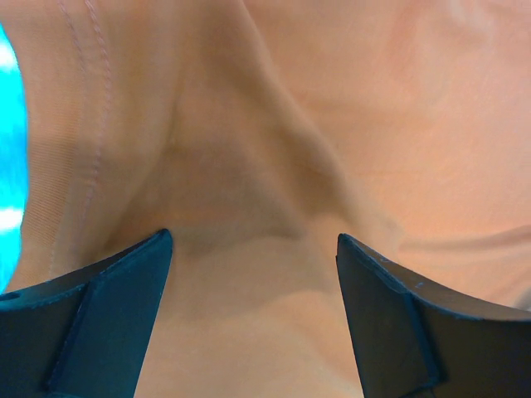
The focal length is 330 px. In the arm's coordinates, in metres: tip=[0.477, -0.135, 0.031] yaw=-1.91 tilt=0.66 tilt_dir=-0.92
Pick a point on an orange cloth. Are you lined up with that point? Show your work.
Orange cloth: pixel (260, 128)
Going straight down, the gripper lands at: (242, 228)
Offset right in the picture ≈ 0.010 m
Offset up in the picture ≈ 0.048 m
Picture right, in the arm's axes = (cos(yaw), sin(yaw)) = (cos(-1.91), sin(-1.91)) = (-0.333, -0.943)
Picture up, in the arm's axes = (-sin(yaw), cos(yaw)) = (0.943, -0.333)
Move = offset right × picture right + offset up × picture up = 0.010 × (-0.333, -0.943) + 0.048 × (0.943, -0.333) = (0.042, -0.025) m
New position = tip + move = (0.477, -0.135) + (0.042, -0.025) = (0.519, -0.160) m
Length of the move = √(0.042² + (-0.025)²) = 0.049 m
Lined up (within 0.02 m)? 0.049 ≥ 0.02, so no
